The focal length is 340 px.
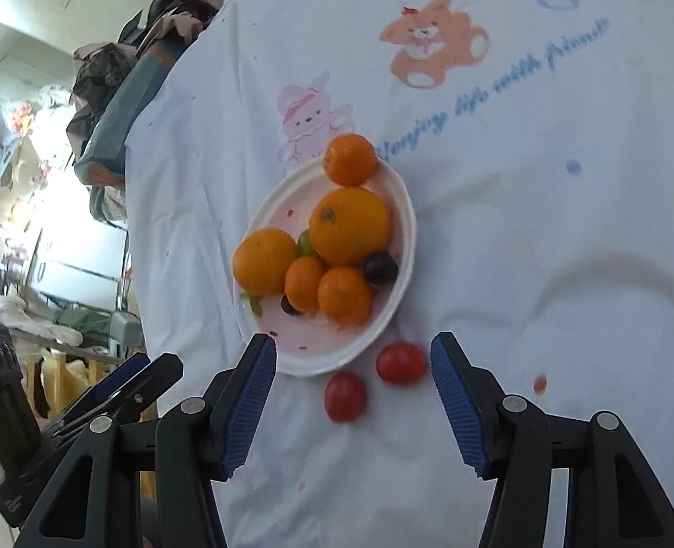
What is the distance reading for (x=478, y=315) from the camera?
195 mm

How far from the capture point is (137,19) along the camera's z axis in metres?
0.90

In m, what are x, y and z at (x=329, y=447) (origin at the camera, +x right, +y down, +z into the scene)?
(-0.007, 0.137, 0.240)

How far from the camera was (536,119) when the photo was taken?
7.42 inches

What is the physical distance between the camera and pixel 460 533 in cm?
14.5

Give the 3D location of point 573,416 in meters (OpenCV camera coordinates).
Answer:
(0.127, 0.080, 0.137)

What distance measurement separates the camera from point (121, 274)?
2.30 m

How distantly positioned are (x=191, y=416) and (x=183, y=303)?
36.5 cm

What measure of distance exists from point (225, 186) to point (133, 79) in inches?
19.72

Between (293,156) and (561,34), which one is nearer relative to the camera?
(561,34)

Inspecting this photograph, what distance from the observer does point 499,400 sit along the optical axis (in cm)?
7.8

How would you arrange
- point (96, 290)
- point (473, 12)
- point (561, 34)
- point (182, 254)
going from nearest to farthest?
1. point (561, 34)
2. point (473, 12)
3. point (182, 254)
4. point (96, 290)

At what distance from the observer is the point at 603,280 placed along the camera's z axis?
0.480ft

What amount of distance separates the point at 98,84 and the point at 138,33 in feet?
1.82

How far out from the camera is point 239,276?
0.962 ft

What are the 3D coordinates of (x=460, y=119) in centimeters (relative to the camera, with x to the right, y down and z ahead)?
(9.7, -12.1, 23.2)

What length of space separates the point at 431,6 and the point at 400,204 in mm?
251

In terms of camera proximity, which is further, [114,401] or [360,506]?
[360,506]

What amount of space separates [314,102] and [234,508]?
45.4cm

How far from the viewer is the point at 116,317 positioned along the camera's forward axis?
1772 mm

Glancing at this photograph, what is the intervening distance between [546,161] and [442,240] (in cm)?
9.2

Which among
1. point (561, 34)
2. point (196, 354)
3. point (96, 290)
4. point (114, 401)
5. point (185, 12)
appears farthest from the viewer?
point (96, 290)

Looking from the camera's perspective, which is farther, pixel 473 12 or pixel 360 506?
pixel 473 12
